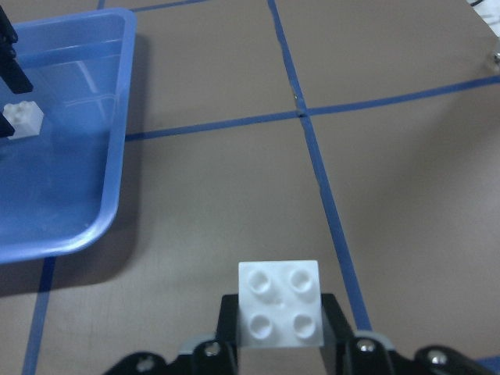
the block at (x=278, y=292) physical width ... 1.2 in
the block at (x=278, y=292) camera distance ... 5.5 in
